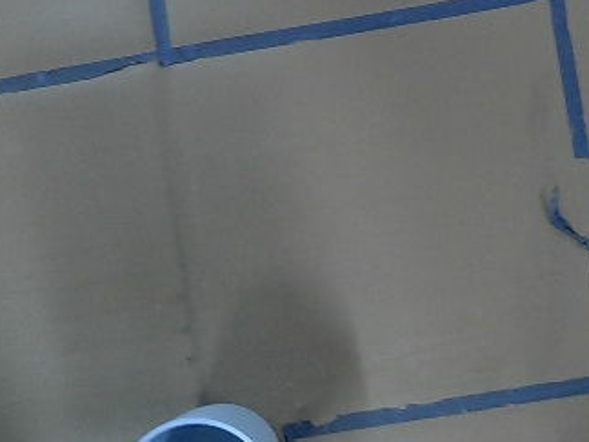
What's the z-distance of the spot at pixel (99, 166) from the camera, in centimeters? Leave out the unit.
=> 53.2
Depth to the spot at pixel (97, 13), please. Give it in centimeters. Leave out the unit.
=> 53.5
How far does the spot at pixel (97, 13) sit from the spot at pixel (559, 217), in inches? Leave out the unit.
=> 12.2
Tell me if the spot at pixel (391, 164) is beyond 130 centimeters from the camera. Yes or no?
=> No
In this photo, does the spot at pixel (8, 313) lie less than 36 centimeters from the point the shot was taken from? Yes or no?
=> No
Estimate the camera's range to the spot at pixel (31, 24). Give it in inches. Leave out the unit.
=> 21.2
